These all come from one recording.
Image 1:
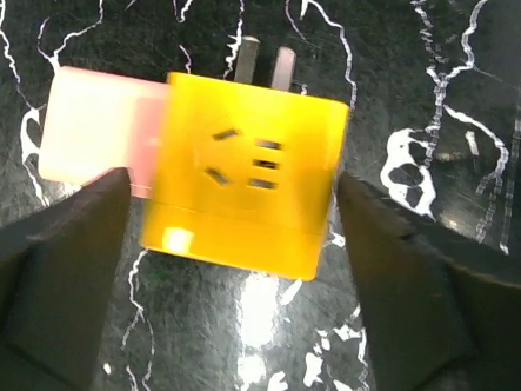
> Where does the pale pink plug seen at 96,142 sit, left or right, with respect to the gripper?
Left
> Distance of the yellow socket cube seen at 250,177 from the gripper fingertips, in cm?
Approx. 0.6 cm
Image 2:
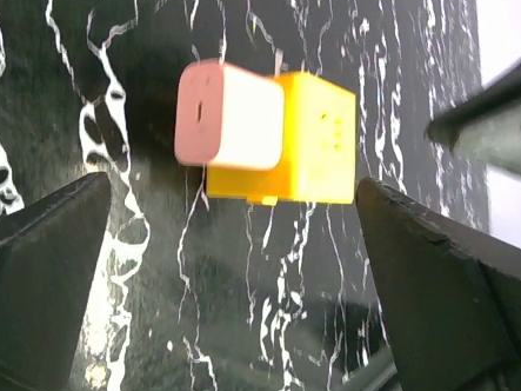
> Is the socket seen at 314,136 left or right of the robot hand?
Right
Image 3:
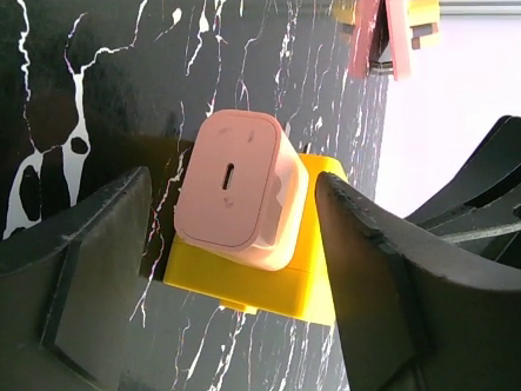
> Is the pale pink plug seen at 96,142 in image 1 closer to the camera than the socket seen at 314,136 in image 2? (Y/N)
Y
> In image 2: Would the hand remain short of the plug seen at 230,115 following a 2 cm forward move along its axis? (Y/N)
Y
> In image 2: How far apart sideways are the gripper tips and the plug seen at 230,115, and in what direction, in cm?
0.2 cm to the left
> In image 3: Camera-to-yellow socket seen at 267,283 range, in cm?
Approx. 15.9 cm
